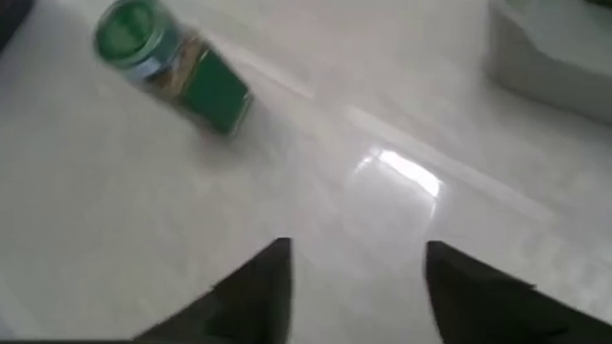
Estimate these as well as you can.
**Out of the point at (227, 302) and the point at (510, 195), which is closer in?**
point at (227, 302)

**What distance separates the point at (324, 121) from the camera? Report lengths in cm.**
30.2

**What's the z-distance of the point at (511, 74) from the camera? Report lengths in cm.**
24.7

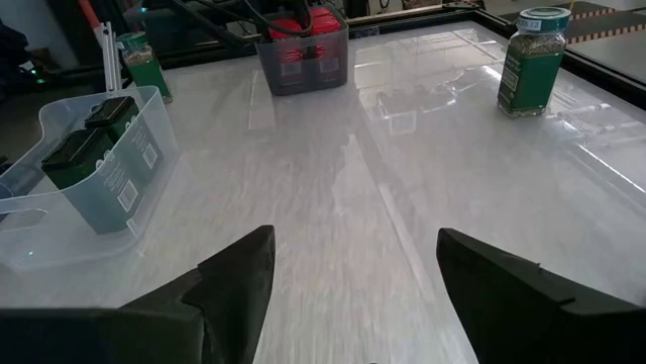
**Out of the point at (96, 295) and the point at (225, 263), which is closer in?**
point at (225, 263)

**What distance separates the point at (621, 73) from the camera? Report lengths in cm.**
42.1

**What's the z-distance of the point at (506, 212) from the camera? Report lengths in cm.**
27.9

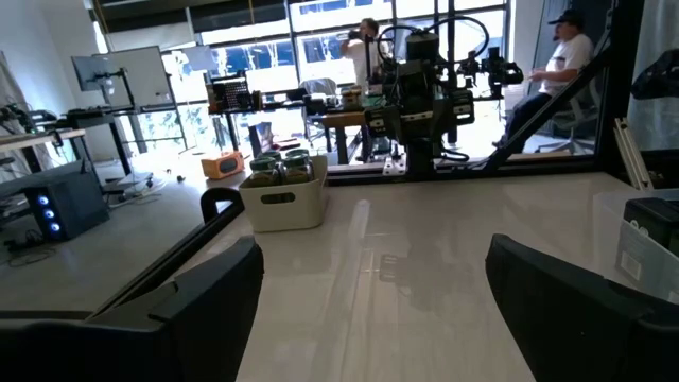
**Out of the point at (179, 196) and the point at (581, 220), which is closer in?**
point at (581, 220)

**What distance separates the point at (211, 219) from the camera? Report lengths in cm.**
71.2

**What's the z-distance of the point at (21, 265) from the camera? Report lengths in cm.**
234.2

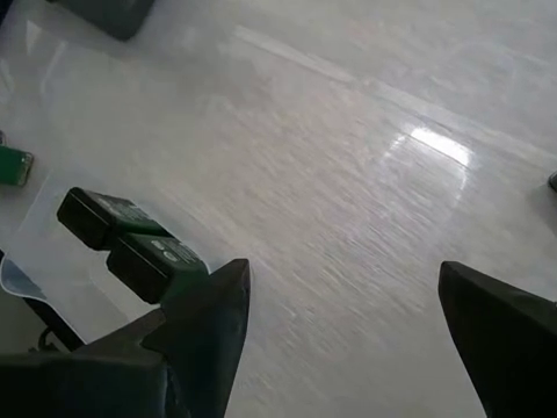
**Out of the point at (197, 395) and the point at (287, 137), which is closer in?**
point at (197, 395)

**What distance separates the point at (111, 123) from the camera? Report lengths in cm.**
45.5

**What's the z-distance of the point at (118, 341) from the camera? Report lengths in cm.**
6.4

